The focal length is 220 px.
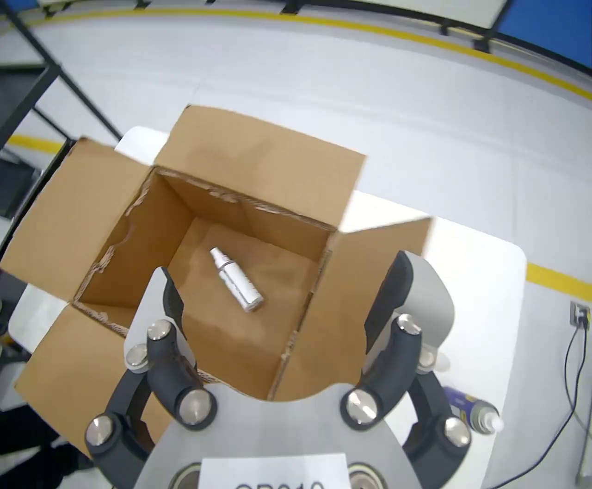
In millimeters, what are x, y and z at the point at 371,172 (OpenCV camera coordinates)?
(463, -392, 1226)

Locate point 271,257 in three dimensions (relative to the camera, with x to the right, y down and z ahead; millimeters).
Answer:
(-32, 28, 440)

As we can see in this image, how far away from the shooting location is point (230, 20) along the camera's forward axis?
1.741m

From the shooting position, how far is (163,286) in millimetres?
99

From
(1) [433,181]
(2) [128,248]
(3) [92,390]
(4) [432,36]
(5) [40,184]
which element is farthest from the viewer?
(4) [432,36]

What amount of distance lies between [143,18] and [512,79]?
3032mm

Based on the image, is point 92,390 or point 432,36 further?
point 432,36

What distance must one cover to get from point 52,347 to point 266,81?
1742mm

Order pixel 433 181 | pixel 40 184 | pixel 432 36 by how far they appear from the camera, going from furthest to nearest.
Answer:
pixel 432 36 → pixel 433 181 → pixel 40 184

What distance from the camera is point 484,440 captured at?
0.339 meters

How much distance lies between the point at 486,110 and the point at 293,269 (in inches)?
71.02

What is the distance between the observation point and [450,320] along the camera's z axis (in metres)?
0.077

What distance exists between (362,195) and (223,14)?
7.826ft

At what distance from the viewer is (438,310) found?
0.078 metres

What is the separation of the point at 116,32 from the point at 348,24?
6.460 ft

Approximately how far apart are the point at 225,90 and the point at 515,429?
2309 millimetres

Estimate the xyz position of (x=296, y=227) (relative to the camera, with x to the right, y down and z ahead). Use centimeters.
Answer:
(1.2, -2.3, 34.0)

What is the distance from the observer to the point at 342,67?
1.495 metres

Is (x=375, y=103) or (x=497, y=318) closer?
(x=497, y=318)

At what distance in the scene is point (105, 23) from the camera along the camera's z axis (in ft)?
5.940

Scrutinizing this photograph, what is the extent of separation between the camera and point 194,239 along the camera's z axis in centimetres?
46.0

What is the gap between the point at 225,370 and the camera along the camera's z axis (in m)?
0.329

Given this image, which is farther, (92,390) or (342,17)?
(342,17)
